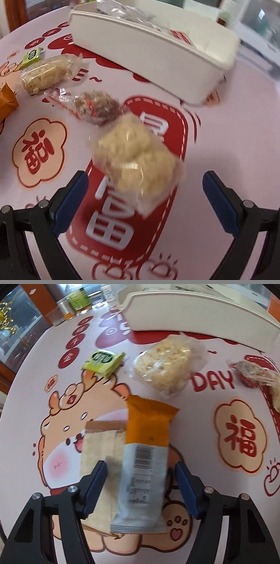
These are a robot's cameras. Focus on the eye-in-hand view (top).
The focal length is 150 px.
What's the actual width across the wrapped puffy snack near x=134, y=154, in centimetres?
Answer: approx. 8.7 centimetres
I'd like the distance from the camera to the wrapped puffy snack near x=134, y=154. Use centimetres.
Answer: approx. 13.1 centimetres
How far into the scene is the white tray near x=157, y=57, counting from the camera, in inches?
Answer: approx. 7.2 inches
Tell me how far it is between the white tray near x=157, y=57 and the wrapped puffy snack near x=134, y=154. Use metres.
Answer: approx. 0.130 metres
